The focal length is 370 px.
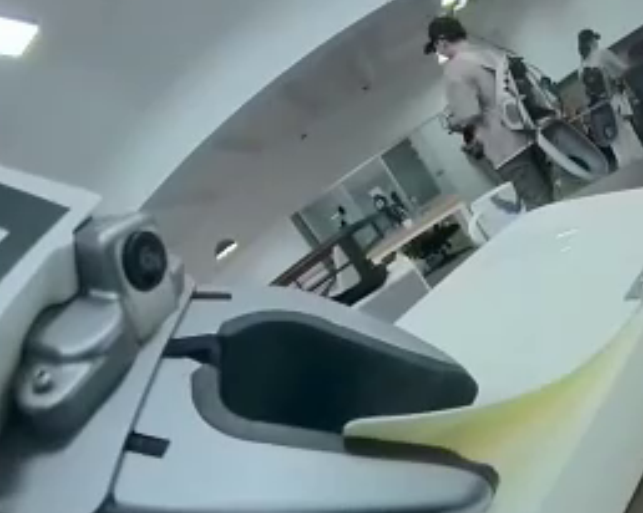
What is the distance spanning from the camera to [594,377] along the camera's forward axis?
11.0 cm

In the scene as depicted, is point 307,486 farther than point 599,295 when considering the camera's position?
No

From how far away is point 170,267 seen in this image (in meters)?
0.127

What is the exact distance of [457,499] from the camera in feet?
0.247

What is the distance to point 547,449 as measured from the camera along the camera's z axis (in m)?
0.094

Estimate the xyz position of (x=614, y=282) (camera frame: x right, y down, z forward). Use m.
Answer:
(0.139, 0.004, 0.147)

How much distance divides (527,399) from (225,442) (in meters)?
0.103

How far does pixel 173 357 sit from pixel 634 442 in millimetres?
172

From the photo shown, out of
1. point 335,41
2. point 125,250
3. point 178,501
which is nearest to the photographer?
point 178,501

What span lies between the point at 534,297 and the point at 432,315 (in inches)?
3.51

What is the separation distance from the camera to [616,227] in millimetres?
200

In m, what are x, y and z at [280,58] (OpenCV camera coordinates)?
(-0.341, -1.380, 2.771)

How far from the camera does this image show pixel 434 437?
0.100 meters

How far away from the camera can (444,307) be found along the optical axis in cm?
26.1

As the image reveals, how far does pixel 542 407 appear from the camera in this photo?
11.3 cm

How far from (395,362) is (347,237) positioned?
2932 mm

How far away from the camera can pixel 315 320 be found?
0.451 ft

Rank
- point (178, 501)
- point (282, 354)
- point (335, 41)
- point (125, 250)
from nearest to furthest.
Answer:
1. point (178, 501)
2. point (125, 250)
3. point (282, 354)
4. point (335, 41)

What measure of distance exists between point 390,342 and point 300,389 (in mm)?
38

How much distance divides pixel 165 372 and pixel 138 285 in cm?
2.6

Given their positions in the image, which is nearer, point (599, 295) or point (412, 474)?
point (412, 474)

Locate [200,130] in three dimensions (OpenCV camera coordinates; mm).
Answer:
(-907, -937, 3011)

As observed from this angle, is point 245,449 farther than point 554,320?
No
